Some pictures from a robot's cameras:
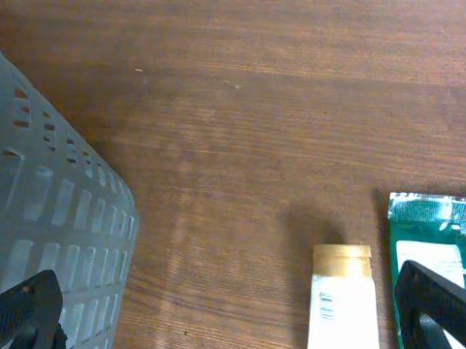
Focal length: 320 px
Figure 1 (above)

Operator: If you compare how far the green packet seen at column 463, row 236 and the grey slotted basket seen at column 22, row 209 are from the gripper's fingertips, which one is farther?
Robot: green packet
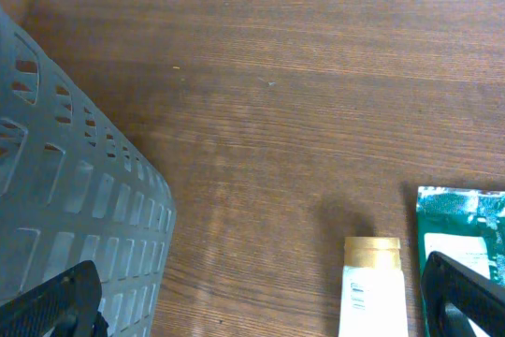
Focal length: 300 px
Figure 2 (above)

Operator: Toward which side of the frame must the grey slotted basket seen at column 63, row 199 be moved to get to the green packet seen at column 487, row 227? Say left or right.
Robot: right
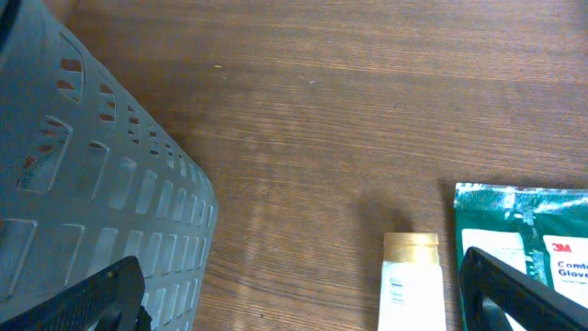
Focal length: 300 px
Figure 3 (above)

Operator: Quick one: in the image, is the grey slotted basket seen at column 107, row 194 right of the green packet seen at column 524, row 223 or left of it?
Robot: left
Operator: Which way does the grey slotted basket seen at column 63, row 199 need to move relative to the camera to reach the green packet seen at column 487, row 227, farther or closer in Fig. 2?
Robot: farther
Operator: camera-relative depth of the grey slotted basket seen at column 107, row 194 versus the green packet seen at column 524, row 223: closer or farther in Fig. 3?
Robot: closer
